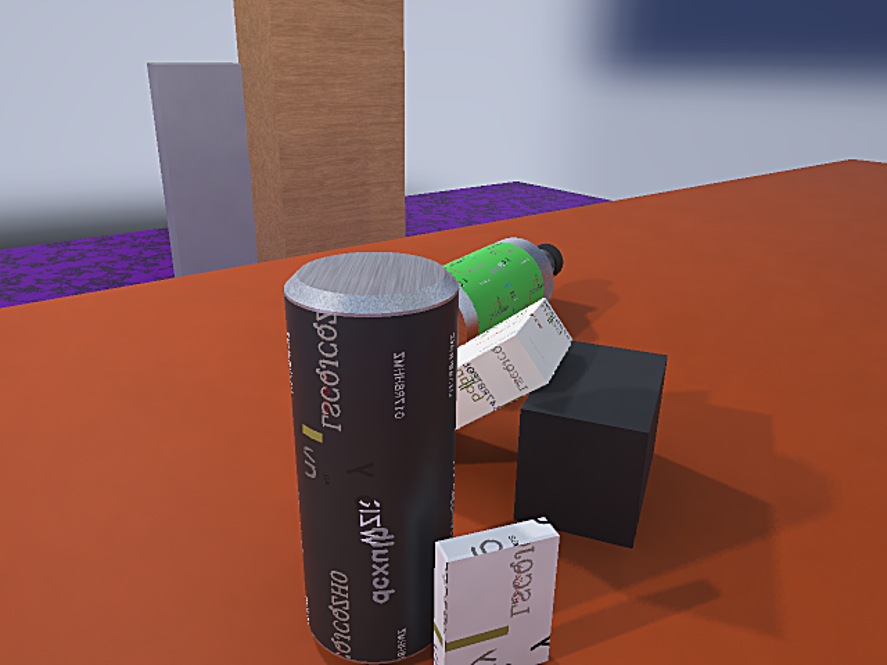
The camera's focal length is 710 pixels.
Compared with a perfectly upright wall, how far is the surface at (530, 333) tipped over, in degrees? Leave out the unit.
38
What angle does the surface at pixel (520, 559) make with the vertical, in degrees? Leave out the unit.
0
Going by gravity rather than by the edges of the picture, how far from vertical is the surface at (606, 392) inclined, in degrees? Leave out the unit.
90
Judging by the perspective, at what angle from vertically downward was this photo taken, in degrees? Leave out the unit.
68
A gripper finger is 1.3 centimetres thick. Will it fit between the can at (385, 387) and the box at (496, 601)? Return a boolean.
false
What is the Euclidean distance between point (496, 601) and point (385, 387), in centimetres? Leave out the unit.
8.2
